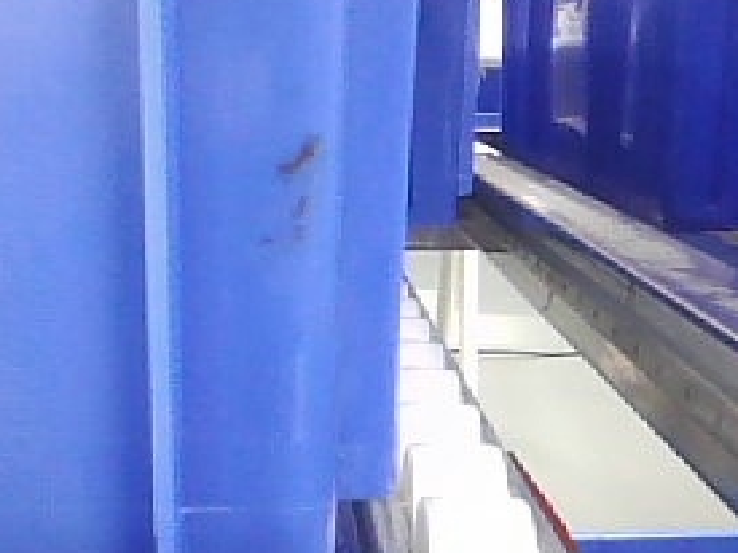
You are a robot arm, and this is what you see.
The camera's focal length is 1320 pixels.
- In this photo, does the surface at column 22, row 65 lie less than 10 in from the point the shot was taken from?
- Yes.
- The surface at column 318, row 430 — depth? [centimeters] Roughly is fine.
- Roughly 21 cm.
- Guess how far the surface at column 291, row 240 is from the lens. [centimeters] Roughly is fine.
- Roughly 20 cm.
